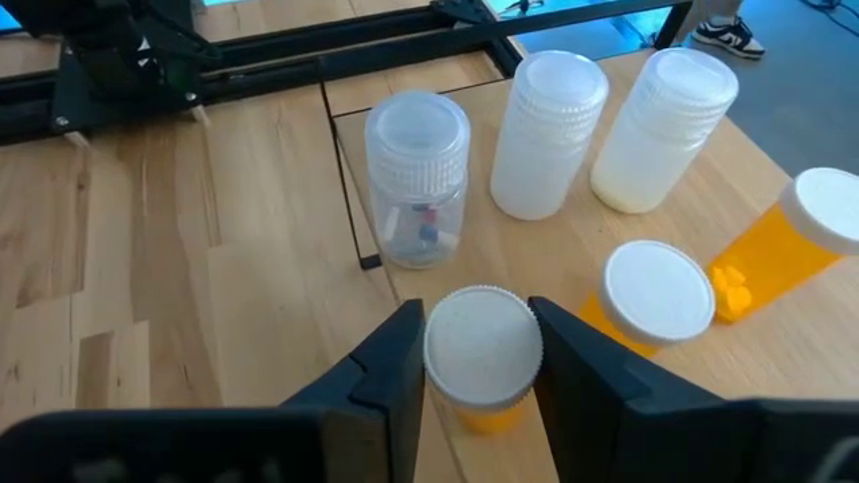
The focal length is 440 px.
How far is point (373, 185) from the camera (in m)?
0.142
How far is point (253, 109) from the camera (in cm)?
42.6
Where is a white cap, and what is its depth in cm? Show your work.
Location: (481, 337)
Edges: (483, 286), (483, 408)
Size in the image = 408 − 286 = 122 px
True size ≈ 2.5 cm
Depth = focal length × true size ÷ size in the image = 440 × 2.5 ÷ 122 = 9.0 cm
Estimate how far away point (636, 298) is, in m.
0.100
